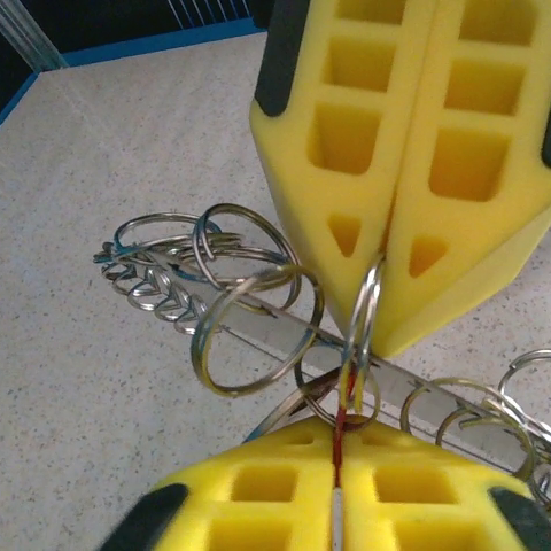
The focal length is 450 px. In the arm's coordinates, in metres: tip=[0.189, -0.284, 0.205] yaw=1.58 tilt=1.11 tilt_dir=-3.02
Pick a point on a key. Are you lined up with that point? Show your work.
Key: pixel (339, 442)
Spot straight below the gripper: (417, 534)
Offset right in the image ≈ 0.004 m
Offset up in the image ≈ -0.005 m (measured parallel to the ground, though from here the point appears above the landing spot)
Image right, in the arm's axes = (cos(yaw), sin(yaw)) = (cos(1.58), sin(1.58)) = (-0.009, 1.000)
Image up, in the arm's axes = (-sin(yaw), cos(yaw)) = (-1.000, -0.009)
Move = offset right × image right + offset up × image up = 0.004 × (-0.009, 1.000) + (-0.005) × (-1.000, -0.009) = (0.005, 0.004) m
Target = tip + move = (0.189, -0.284) + (0.005, 0.004) = (0.194, -0.280) m
Distance to move = √(0.005² + 0.004²) = 0.006 m
Lined up (within 0.02 m)? 0.006 < 0.02, so yes
